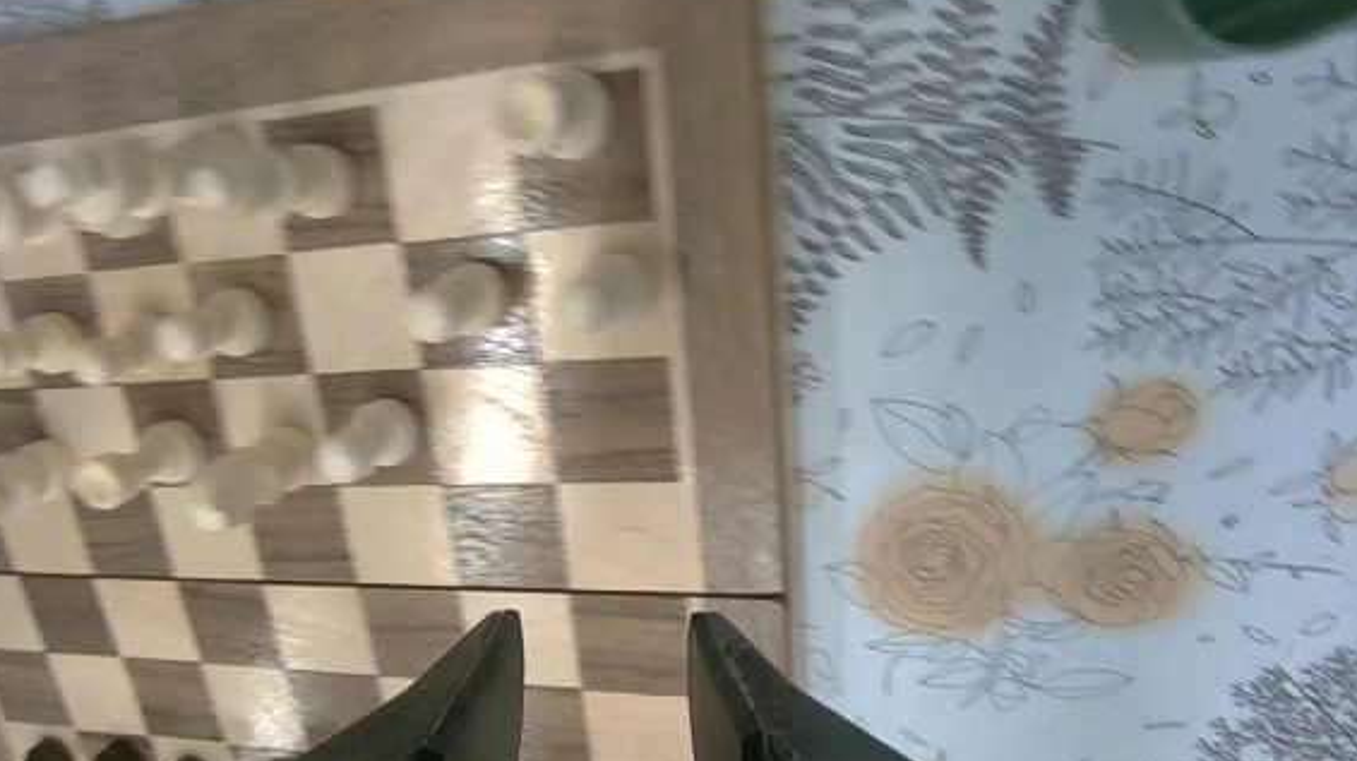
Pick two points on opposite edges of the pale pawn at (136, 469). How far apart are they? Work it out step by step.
True span ≈ 3.3 cm
Edge pixels: (79, 498), (200, 438)
Span in pixels = √((200 - 79)² + (498 - 438)²) = 135 px
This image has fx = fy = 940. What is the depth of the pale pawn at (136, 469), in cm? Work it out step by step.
Depth = focal length · true span / span in pixels = 940 · 3.3 / 135 = 23.0 cm
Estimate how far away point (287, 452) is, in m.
0.24
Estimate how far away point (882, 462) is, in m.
0.23
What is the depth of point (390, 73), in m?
0.20
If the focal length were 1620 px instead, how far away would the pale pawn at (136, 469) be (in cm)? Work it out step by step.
Depth = focal length · true span / span in pixels = 1620 · 3.3 / 135 = 39.6 cm
